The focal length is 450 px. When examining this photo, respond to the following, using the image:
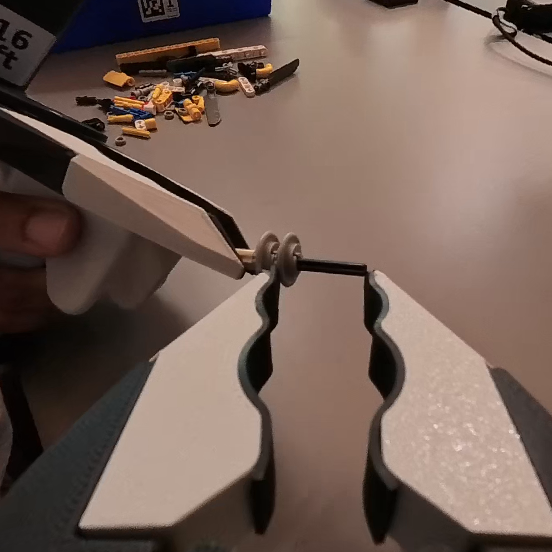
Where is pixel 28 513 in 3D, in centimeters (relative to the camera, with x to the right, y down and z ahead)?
(-3.5, 3.5, 6.6)

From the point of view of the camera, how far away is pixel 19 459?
0.651 feet

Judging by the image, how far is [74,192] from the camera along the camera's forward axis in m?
0.16

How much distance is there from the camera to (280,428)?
19.7 cm

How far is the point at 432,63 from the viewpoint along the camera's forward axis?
46.4 centimetres

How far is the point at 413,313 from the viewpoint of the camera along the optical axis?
0.11 m

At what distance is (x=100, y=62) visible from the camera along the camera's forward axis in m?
0.48

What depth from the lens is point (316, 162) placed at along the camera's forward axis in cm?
34.5

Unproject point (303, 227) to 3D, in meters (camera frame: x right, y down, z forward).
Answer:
(0.021, -0.030, 0.292)

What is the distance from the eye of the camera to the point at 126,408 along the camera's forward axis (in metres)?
0.08

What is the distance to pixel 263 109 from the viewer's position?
1.321ft

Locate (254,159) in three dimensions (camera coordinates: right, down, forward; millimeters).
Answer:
(-12, -86, 350)
